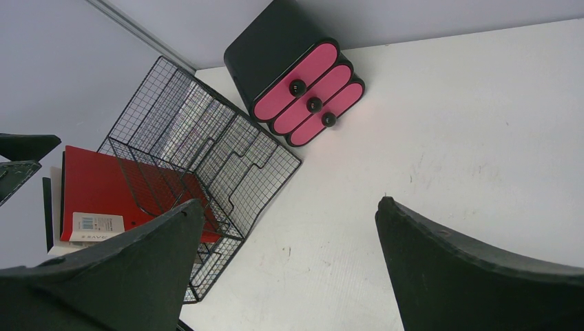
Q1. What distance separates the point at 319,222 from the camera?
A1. 56.8 centimetres

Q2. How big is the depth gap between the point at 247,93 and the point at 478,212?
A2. 9.7 centimetres

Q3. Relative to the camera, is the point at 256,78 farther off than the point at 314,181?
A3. no

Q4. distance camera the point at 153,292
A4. 9.4 centimetres

